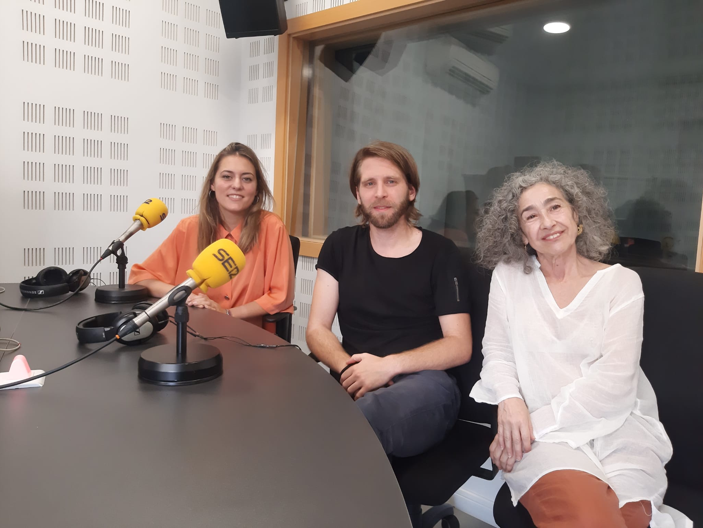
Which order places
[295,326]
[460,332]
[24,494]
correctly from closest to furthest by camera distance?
[24,494] < [460,332] < [295,326]

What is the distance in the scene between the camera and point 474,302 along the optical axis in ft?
5.84

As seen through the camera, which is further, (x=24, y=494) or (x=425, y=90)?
(x=425, y=90)

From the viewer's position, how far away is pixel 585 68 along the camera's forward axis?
2365 millimetres

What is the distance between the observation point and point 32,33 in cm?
268

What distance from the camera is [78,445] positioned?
693mm

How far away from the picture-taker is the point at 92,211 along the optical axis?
9.69ft

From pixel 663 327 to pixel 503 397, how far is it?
20.0 inches

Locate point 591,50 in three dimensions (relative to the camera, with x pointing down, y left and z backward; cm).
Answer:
(-100, -113, -235)

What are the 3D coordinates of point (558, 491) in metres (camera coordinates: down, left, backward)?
(0.54, -0.49, -1.18)

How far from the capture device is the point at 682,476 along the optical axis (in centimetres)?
139

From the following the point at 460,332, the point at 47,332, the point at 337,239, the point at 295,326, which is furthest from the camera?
the point at 295,326

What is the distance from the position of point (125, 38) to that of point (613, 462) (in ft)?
10.6

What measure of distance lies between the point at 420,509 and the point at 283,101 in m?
2.73

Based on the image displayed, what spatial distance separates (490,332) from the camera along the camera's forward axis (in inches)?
63.4

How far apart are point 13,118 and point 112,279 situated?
100 centimetres

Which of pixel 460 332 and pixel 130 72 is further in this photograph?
pixel 130 72

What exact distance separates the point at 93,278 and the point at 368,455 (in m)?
2.76

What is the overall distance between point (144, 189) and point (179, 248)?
115cm

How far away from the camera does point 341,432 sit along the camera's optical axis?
0.77 m

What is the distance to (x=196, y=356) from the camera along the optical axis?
3.32 feet

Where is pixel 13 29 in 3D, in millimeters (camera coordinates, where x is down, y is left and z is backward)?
(-1228, 1770, -2625)
